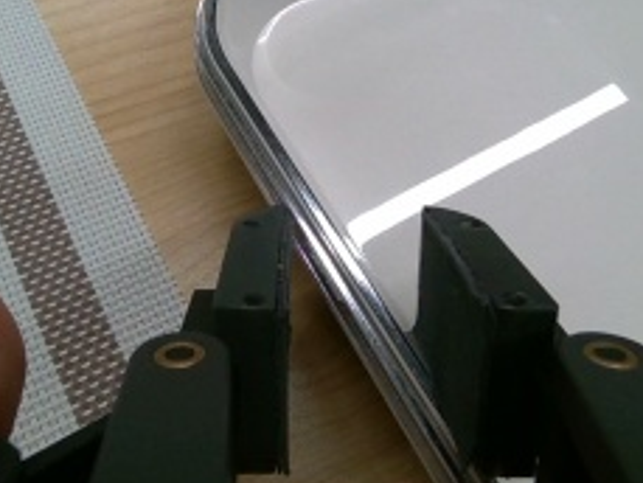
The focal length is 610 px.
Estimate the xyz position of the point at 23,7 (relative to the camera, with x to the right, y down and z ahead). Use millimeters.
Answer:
(-74, -58, 146)

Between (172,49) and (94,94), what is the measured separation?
0.076 feet

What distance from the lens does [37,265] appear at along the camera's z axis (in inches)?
4.61

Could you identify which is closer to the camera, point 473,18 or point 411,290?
point 411,290

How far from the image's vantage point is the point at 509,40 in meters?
0.161

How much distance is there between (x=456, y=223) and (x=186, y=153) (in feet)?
0.228

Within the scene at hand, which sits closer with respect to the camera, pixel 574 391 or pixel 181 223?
pixel 574 391

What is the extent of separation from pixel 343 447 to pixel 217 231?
5.0cm

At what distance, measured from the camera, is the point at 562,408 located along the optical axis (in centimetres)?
6.7

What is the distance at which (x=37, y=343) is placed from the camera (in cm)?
11.0

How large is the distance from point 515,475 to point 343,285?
0.035 m

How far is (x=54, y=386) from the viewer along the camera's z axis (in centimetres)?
10.8

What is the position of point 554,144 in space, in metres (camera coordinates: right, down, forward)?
(0.054, -0.022, 0.141)

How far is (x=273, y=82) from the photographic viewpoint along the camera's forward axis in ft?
0.452

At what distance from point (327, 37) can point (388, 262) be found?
0.065m

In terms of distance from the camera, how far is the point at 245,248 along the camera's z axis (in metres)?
0.085

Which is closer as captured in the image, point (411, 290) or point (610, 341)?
point (610, 341)

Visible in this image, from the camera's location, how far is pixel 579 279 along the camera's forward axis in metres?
0.121

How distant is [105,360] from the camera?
0.111 m

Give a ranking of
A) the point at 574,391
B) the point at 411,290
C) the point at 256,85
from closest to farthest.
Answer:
the point at 574,391 < the point at 411,290 < the point at 256,85

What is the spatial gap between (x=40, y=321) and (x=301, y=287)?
0.161 ft

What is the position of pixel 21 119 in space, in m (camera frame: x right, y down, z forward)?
(-0.066, -0.027, 0.131)

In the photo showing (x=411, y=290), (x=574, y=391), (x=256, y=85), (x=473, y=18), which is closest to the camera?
(x=574, y=391)
